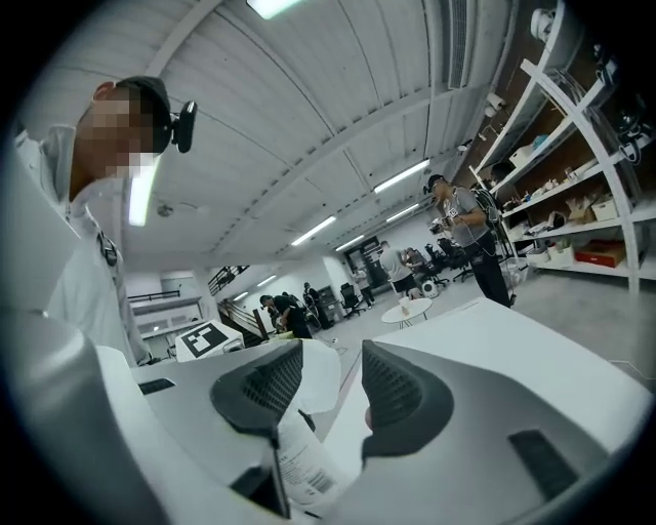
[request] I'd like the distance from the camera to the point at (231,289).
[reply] About 4.90 m.
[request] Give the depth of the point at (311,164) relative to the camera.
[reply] About 1.99 m.
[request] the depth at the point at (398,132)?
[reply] About 2.03 m.
